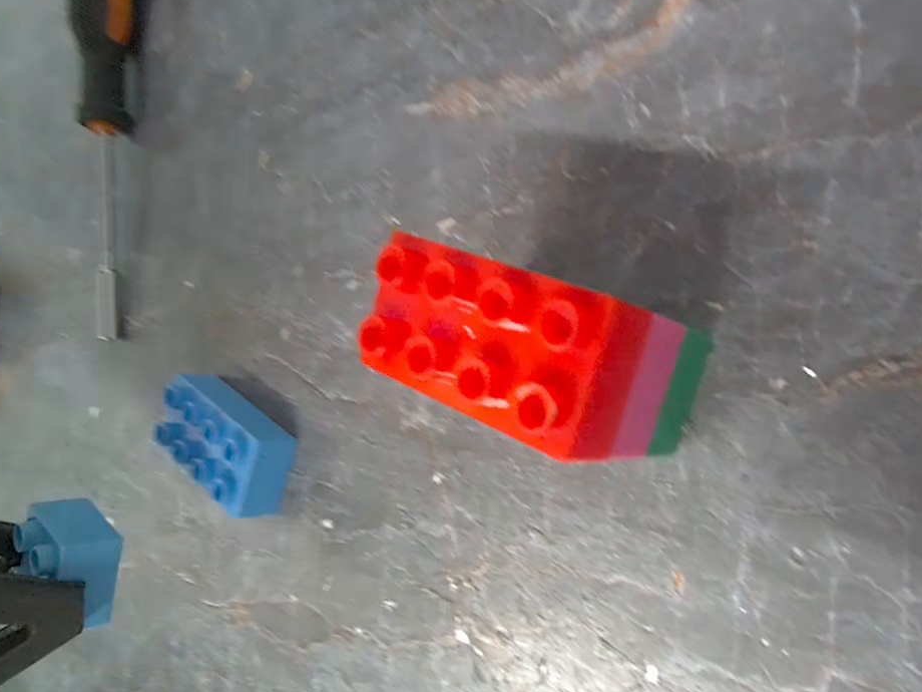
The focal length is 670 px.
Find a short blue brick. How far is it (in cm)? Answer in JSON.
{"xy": [224, 440], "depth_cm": 26.4}
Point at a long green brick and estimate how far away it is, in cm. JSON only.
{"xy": [699, 344], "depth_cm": 16.8}
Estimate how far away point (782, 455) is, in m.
0.164
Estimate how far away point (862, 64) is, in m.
0.156
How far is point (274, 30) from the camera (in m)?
0.288
